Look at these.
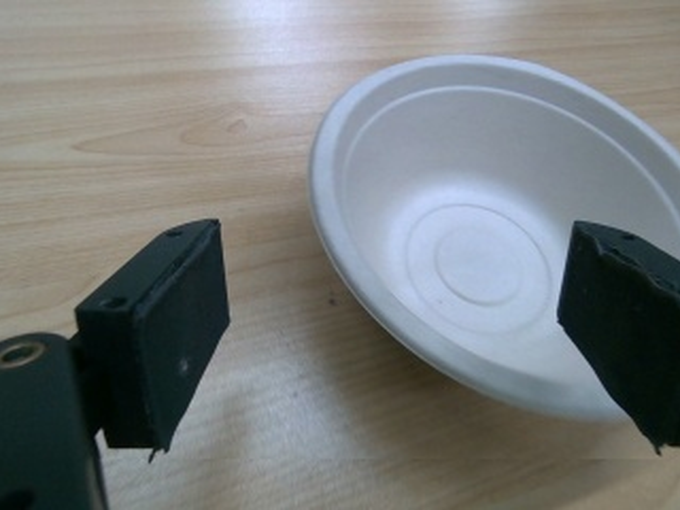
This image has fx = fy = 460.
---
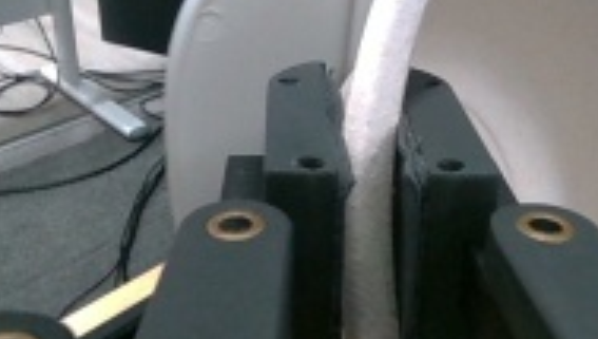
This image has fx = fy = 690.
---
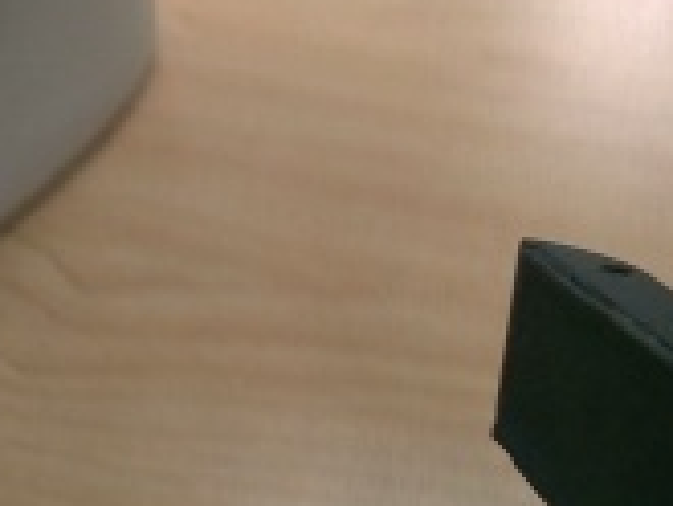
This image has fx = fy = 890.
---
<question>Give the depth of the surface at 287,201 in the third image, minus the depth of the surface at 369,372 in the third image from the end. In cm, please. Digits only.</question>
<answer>7.2</answer>
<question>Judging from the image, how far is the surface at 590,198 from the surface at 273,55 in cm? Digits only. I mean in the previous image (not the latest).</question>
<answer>10.4</answer>
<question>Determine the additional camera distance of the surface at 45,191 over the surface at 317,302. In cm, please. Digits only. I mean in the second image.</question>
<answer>158.5</answer>
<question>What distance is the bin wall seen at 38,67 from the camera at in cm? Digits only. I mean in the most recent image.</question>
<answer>19.6</answer>
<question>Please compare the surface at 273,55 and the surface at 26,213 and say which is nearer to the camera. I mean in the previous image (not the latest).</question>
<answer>surface at 273,55</answer>
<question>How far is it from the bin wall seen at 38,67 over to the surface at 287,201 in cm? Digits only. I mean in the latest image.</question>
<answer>6.7</answer>
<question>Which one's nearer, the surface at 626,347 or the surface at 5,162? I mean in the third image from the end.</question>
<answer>surface at 626,347</answer>
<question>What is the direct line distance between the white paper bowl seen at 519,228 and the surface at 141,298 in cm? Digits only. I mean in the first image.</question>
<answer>15.4</answer>
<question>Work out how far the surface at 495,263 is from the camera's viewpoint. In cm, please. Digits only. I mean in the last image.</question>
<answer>20.6</answer>
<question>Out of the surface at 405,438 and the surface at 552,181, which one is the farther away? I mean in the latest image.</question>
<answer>surface at 552,181</answer>
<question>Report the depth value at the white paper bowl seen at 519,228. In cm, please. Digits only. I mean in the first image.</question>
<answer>18.4</answer>
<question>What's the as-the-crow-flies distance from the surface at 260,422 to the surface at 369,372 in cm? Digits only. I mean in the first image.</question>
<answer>3.6</answer>
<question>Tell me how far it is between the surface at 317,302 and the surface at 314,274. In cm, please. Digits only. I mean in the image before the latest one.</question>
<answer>0.4</answer>
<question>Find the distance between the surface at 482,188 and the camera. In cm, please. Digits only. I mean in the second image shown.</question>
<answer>8.2</answer>
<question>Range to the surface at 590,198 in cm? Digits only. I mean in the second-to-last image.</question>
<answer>19.8</answer>
